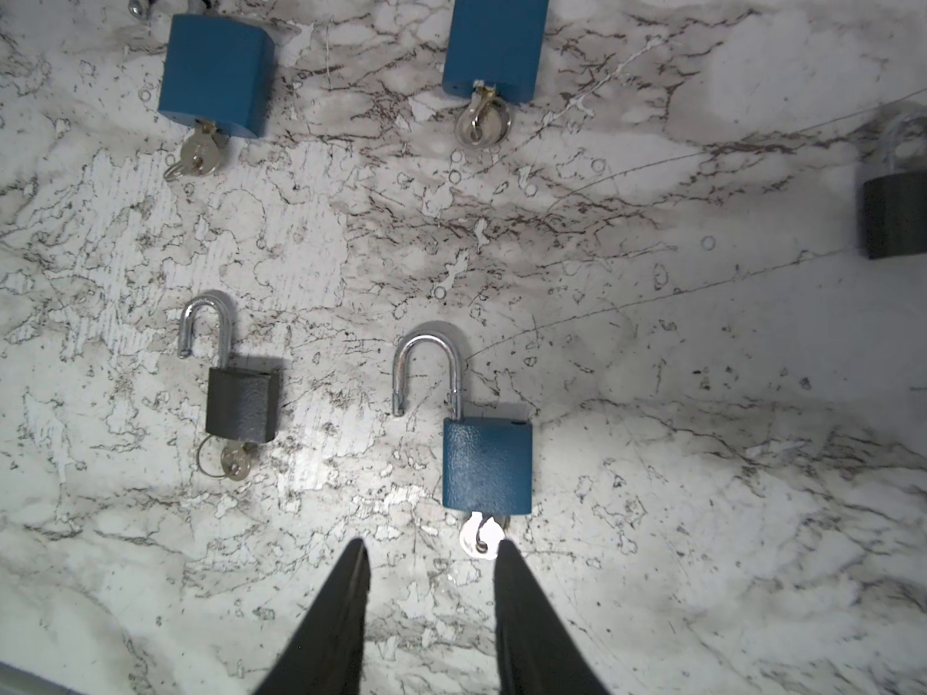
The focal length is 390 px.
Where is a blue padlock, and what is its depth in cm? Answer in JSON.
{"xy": [218, 52], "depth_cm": 16.5}
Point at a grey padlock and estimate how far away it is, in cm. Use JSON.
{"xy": [242, 405], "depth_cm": 17.3}
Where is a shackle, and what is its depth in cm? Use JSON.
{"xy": [422, 336], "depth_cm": 17.2}
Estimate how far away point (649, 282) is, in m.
0.164
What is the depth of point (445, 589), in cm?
17.9
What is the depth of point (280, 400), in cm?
18.4
